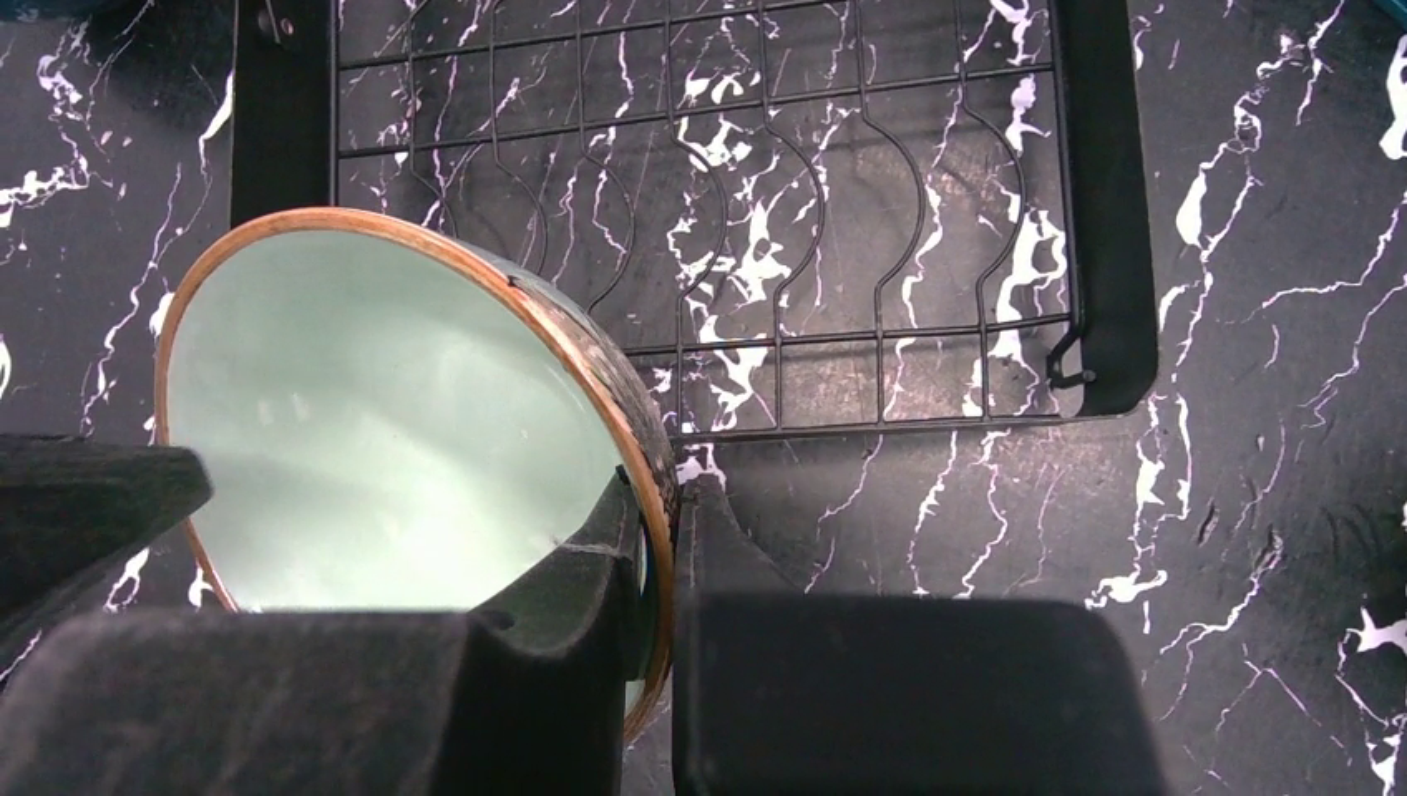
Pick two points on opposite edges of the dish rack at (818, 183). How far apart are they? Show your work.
Physical span ≈ 28.5 cm
Edges: (233, 221), (1147, 221)
Apparent span = 1147 - 233 = 914 px
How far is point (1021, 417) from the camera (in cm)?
26.5
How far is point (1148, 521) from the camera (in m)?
0.26
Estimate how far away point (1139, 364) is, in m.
0.20
